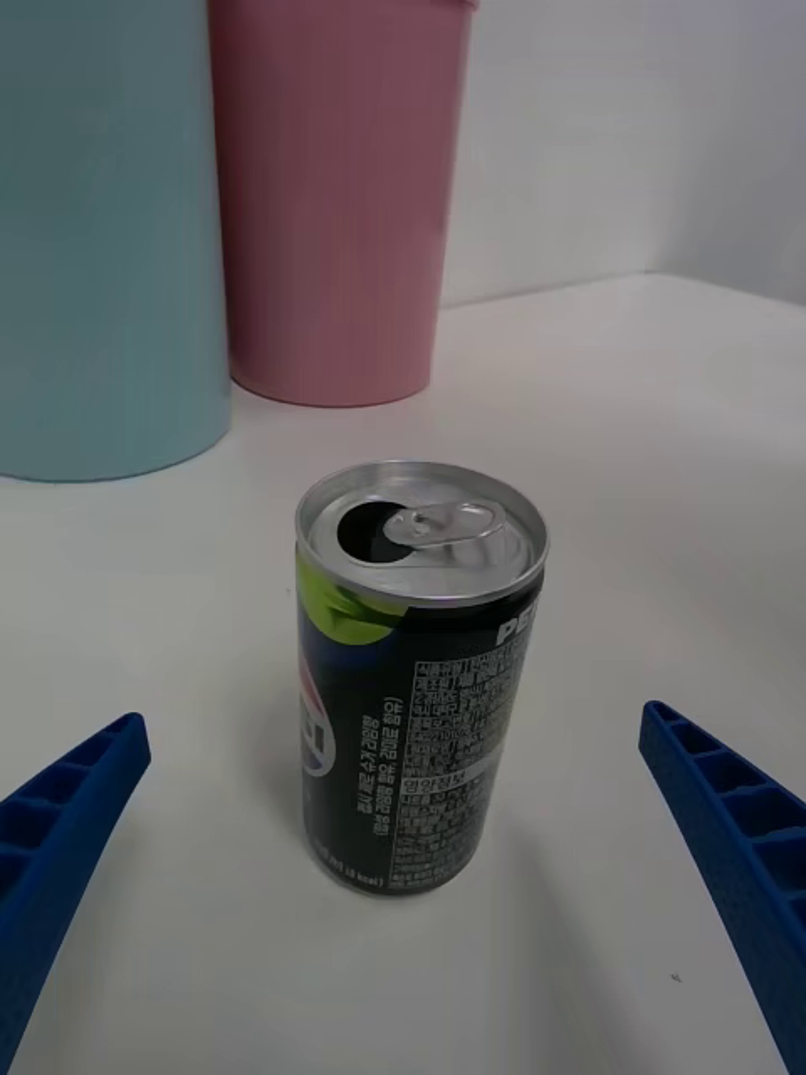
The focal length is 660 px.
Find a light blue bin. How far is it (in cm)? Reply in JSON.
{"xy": [113, 326], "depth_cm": 30.7}
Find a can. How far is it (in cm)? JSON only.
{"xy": [415, 617], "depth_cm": 11.8}
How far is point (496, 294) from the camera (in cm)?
69.2
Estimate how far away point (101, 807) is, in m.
0.130
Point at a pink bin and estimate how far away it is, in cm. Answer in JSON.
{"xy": [336, 155], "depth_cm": 35.5}
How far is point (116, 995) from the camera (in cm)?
15.0
